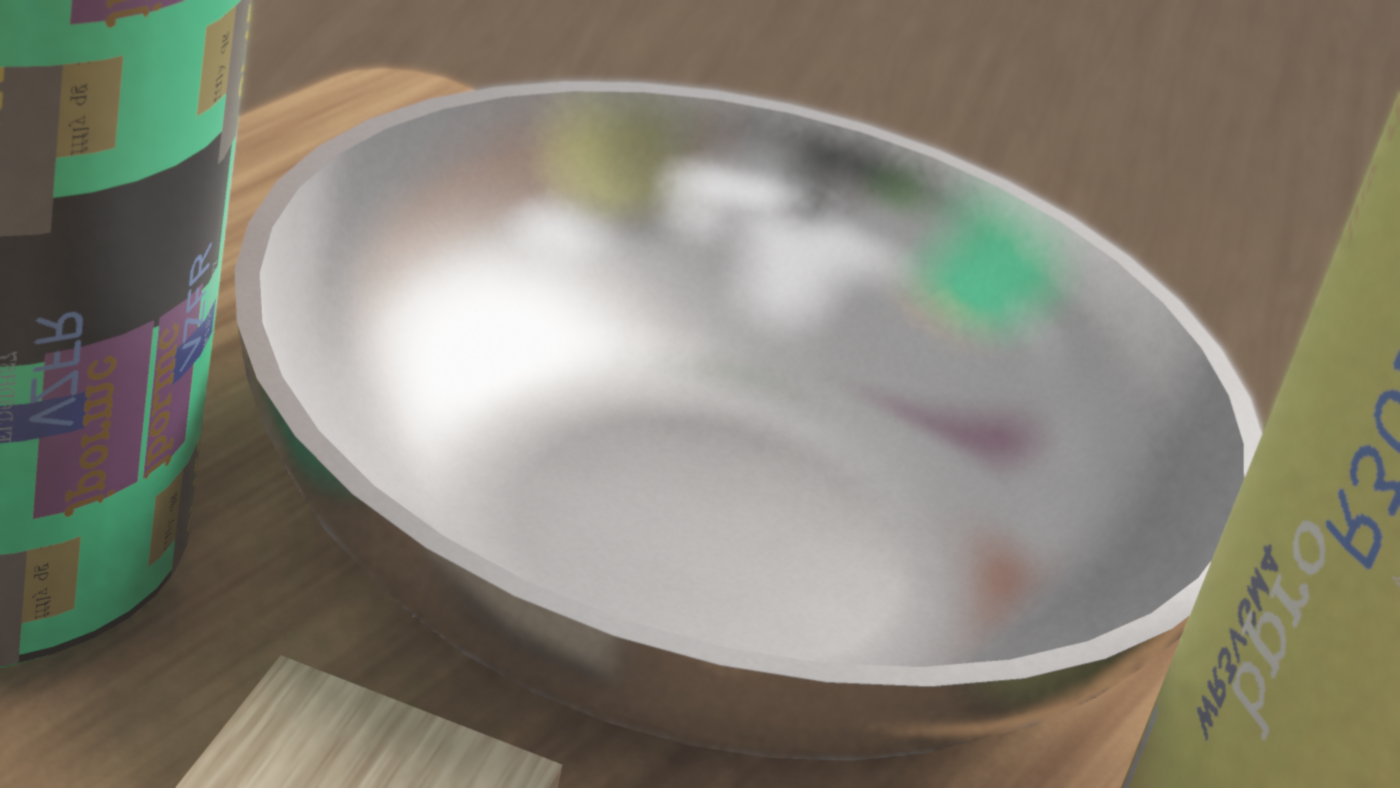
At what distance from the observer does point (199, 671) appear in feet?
0.985

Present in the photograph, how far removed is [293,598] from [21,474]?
0.169 ft

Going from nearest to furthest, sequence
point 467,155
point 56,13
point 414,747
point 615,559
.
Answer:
1. point 56,13
2. point 414,747
3. point 615,559
4. point 467,155

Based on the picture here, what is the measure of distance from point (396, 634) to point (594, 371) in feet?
0.203

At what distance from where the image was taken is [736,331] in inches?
14.56

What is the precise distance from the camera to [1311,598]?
0.243m

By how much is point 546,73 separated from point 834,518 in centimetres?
174.2

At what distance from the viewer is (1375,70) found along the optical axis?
2.409 metres

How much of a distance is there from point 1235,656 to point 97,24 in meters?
0.127

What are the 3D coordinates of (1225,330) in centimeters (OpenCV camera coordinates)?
(39.8, -4.8, 193.9)

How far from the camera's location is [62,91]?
0.247 metres

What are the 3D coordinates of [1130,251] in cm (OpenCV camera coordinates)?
(33.8, -11.2, 201.2)

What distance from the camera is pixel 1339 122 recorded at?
7.528 ft

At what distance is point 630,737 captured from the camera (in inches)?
12.05

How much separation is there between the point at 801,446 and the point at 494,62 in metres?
1.730

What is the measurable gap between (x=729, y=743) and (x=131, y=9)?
0.101m

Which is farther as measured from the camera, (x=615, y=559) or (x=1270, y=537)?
(x=615, y=559)

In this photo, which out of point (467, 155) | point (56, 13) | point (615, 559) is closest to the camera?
point (56, 13)

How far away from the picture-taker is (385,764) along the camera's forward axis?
26.8cm

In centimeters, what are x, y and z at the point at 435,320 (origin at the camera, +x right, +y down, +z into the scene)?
(-3.6, -1.0, 34.9)

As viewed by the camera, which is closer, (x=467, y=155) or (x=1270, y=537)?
(x=1270, y=537)

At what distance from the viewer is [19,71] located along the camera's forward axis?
0.798ft

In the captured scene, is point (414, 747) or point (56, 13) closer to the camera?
point (56, 13)
